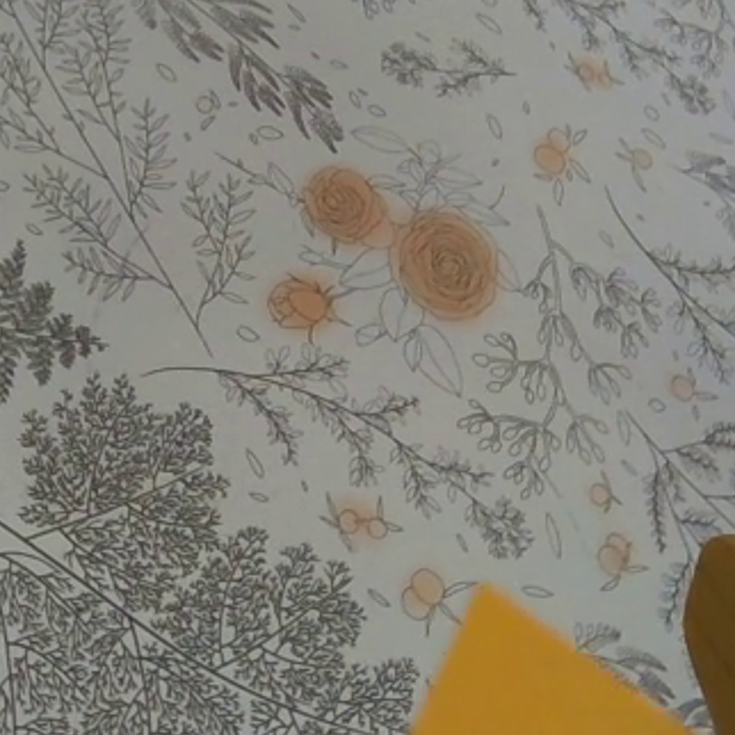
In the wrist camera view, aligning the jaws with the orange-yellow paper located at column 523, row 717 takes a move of 0.081 m right and 0.164 m down.
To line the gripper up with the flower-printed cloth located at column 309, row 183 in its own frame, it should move 0.020 m right and 0.038 m down.
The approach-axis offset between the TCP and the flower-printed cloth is 0.214 m.
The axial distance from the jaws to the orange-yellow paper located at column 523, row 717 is 0.109 m.
